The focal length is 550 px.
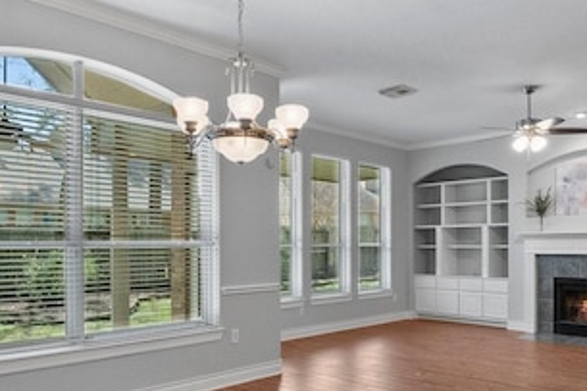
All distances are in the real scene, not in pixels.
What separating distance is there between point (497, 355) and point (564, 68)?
324 cm

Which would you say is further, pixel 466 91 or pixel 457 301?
pixel 457 301

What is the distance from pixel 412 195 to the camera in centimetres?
955

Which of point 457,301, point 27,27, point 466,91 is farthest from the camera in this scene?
point 457,301

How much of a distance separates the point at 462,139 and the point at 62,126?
633cm

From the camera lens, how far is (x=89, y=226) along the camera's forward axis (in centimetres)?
431

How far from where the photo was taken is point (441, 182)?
31.2ft

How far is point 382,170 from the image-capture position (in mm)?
9367

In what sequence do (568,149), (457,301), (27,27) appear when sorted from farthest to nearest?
(457,301) → (568,149) → (27,27)

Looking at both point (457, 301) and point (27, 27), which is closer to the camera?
point (27, 27)

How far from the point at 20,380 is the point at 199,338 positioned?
143 centimetres

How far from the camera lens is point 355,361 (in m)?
6.00

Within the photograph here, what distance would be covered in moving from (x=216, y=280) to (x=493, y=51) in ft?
10.5

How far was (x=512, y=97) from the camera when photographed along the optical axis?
6.35 meters

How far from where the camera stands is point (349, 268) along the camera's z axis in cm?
857

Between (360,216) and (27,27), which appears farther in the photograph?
(360,216)

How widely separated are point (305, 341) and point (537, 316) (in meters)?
3.37

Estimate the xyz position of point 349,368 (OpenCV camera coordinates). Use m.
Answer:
(0.60, 1.83, 5.62)

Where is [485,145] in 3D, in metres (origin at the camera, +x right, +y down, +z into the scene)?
(3.03, -0.76, 8.53)

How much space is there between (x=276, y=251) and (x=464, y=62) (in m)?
2.54

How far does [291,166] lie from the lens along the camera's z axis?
26.2 feet

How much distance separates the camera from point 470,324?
28.2 feet

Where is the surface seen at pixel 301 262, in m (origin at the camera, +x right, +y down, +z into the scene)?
(0.13, 0.99, 7.89)
